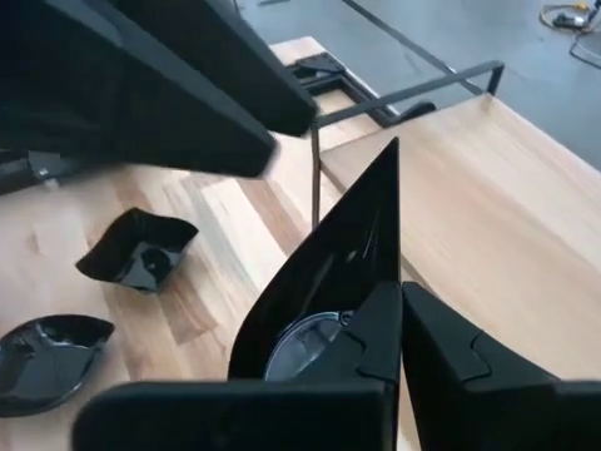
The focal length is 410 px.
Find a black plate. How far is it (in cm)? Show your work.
Position in the image: (137, 254)
Opposite edges: (108, 228), (169, 272)
Span in the image = sqrt((169 - 108)^2 + (272 - 228)^2) = 75 px
Physical span ≈ 7.8 cm
Depth = focal length * physical span / span in the image = 410 * 7.8 / 75 = 42.6 cm
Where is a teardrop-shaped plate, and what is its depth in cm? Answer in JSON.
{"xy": [39, 363], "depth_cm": 33.9}
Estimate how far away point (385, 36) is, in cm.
248.9
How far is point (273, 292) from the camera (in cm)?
12.2
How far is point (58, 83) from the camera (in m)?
0.08
